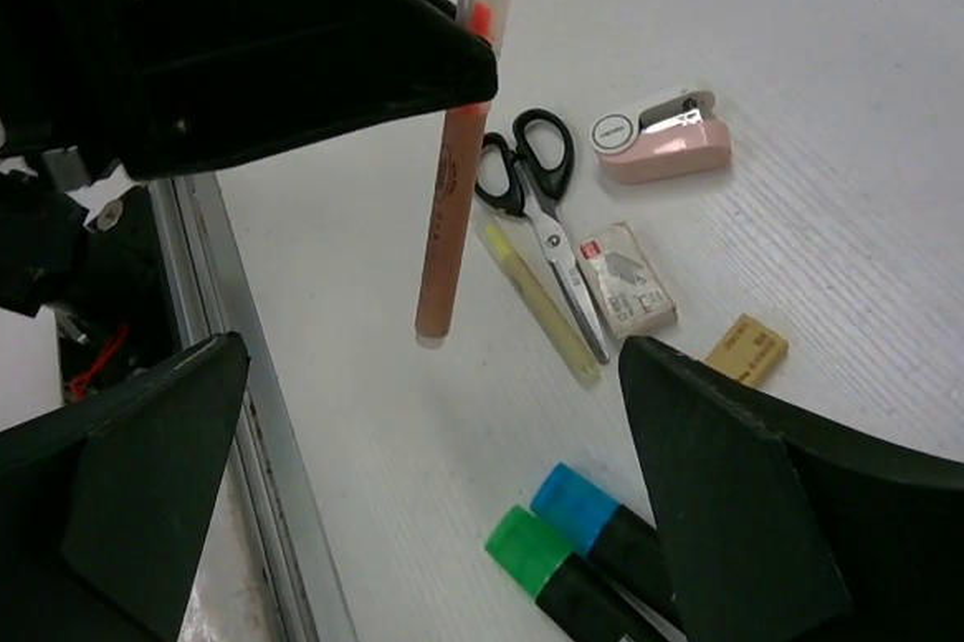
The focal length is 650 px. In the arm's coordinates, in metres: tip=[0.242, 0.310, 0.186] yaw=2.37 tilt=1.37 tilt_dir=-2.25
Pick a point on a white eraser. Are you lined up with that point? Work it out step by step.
White eraser: at (639, 305)
Spot straight below the gripper: (607, 475)
Gap right in the picture ≈ 0.027 m
Gap up in the picture ≈ 0.072 m
Picture right, in the arm's axes = (cos(yaw), sin(yaw)) = (cos(2.37), sin(2.37)) = (-0.717, 0.697)
Picture up, in the arm's axes = (-sin(yaw), cos(yaw)) = (-0.697, -0.717)
Move = gap right × picture right + gap up × picture up = 0.027 × (-0.717, 0.697) + 0.072 × (-0.697, -0.717) = (-0.070, -0.033) m
Target = tip + move = (0.242, 0.310) + (-0.070, -0.033) = (0.172, 0.277) m
Distance to move = √((-0.070)² + (-0.033)²) = 0.077 m
Lined up (within 0.02 m)? 0.077 ≥ 0.02, so no
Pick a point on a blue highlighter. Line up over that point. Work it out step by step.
Blue highlighter: at (602, 528)
Spot straight below the gripper: (607, 475)
Gap right in the picture ≈ -0.002 m
Gap up in the picture ≈ -0.024 m
Picture right, in the arm's axes = (cos(yaw), sin(yaw)) = (cos(2.37), sin(2.37)) = (-0.717, 0.697)
Picture up, in the arm's axes = (-sin(yaw), cos(yaw)) = (-0.697, -0.717)
Move = gap right × picture right + gap up × picture up = -0.002 × (-0.717, 0.697) + (-0.024) × (-0.697, -0.717) = (0.018, 0.016) m
Target = tip + move = (0.242, 0.310) + (0.018, 0.016) = (0.260, 0.326) m
Distance to move = √(0.018² + 0.016²) = 0.024 m
Lined up already (within 0.02 m)? 0.024 ≥ 0.02, so no
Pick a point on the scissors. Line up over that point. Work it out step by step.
Scissors: at (536, 186)
Spot straight below the gripper: (607, 475)
Gap right in the picture ≈ -0.018 m
Gap up in the picture ≈ 0.158 m
Picture right, in the arm's axes = (cos(yaw), sin(yaw)) = (cos(2.37), sin(2.37)) = (-0.717, 0.697)
Picture up, in the arm's axes = (-sin(yaw), cos(yaw)) = (-0.697, -0.717)
Move = gap right × picture right + gap up × picture up = -0.018 × (-0.717, 0.697) + 0.158 × (-0.697, -0.717) = (-0.097, -0.126) m
Target = tip + move = (0.242, 0.310) + (-0.097, -0.126) = (0.145, 0.184) m
Distance to move = √((-0.097)² + (-0.126)²) = 0.159 m
Lined up already (within 0.02 m)? 0.159 ≥ 0.02, so no
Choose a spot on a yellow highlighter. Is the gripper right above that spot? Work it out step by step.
Yellow highlighter: at (576, 354)
Spot straight below the gripper: (607, 475)
Gap right in the picture ≈ -0.007 m
Gap up in the picture ≈ 0.056 m
Picture right, in the arm's axes = (cos(yaw), sin(yaw)) = (cos(2.37), sin(2.37)) = (-0.717, 0.697)
Picture up, in the arm's axes = (-sin(yaw), cos(yaw)) = (-0.697, -0.717)
Move = gap right × picture right + gap up × picture up = -0.007 × (-0.717, 0.697) + 0.056 × (-0.697, -0.717) = (-0.034, -0.045) m
Target = tip + move = (0.242, 0.310) + (-0.034, -0.045) = (0.208, 0.265) m
Distance to move = √((-0.034)² + (-0.045)²) = 0.056 m
Lined up (within 0.02 m)? 0.056 ≥ 0.02, so no
